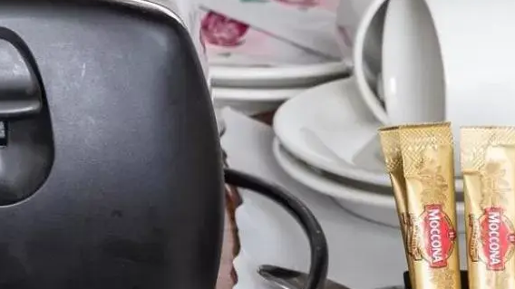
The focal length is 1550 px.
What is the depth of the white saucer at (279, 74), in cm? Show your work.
Edge pixels: (210, 78), (348, 73)
Real span: about 9.5 cm
Span in the image = sqrt((348 - 210)^2 + (78 - 73)^2) = 138 px
Distance from the camera = focal length * real span / span in the image = 1550 * 9.5 / 138 = 106.7 cm
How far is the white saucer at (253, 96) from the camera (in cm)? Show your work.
Edge pixels: (211, 90), (306, 90)
Real span: about 6.6 cm
Span in the image = 306 - 211 = 95 px
Distance from the camera = focal length * real span / span in the image = 1550 * 6.6 / 95 = 107.7 cm
